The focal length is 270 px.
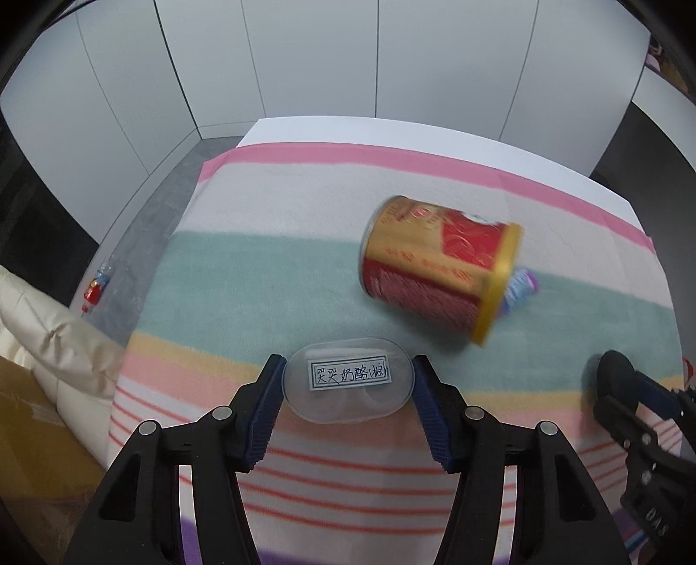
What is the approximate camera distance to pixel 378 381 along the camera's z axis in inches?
4.07

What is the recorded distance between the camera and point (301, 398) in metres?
0.105

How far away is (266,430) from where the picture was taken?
8.2cm

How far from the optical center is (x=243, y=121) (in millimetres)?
947

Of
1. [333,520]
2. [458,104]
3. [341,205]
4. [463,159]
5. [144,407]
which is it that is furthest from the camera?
[458,104]

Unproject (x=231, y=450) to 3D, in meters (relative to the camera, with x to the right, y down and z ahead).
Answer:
(-0.033, 0.045, 0.062)

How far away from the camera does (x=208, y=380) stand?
130 mm

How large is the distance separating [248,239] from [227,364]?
85 mm

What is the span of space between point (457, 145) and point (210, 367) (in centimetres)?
28.1

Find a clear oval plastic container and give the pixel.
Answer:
(348,383)

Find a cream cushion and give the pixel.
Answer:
[52, 330]

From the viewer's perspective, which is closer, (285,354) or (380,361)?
(380,361)

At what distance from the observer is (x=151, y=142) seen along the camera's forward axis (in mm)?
779

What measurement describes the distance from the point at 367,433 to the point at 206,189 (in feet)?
0.738

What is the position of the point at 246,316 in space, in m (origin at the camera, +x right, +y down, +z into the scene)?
(-0.057, 0.012, 0.147)

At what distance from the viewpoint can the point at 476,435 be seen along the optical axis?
6.3cm

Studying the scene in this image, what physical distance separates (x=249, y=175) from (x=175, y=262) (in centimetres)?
9.7

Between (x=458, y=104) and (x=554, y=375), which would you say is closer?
(x=554, y=375)

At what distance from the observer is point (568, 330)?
13.4 centimetres

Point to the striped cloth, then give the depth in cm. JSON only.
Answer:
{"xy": [261, 278], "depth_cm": 15.7}
